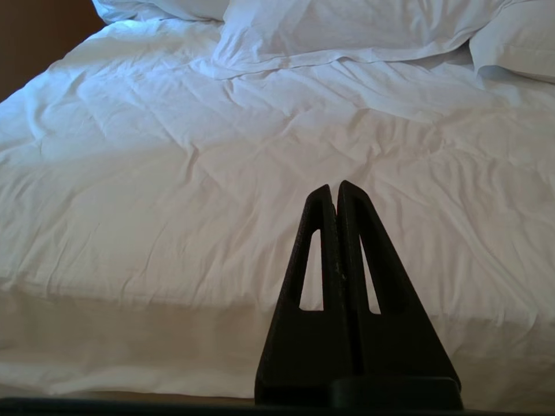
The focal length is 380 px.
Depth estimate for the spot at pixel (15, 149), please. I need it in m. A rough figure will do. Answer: 0.71 m from the camera.
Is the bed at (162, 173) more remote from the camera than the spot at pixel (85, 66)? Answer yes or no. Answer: No.
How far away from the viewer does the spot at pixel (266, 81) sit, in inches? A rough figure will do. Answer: Around 35 in.
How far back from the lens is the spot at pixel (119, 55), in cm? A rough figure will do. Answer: Around 103 cm.
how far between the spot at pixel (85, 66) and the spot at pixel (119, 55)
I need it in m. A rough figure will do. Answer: They're about 0.09 m apart.
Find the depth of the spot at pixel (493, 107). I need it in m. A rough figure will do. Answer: The camera is 0.73 m from the spot at pixel (493, 107).
